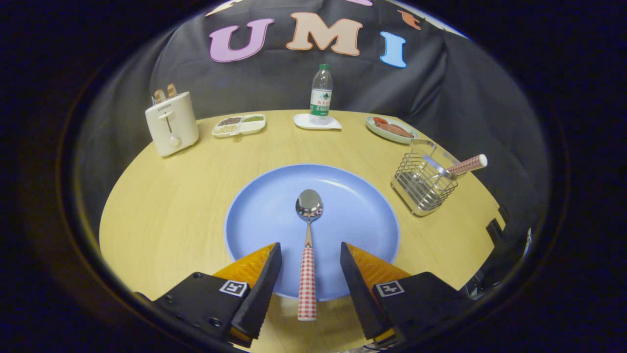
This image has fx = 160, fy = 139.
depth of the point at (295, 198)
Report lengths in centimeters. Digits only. 21.7
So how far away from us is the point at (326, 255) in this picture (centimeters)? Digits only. 15.9
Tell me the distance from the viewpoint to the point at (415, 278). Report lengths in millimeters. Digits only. 63
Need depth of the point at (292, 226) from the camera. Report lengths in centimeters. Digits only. 18.4
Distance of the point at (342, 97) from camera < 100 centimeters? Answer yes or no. Yes
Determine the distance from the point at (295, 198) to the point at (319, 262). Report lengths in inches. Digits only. 4.0
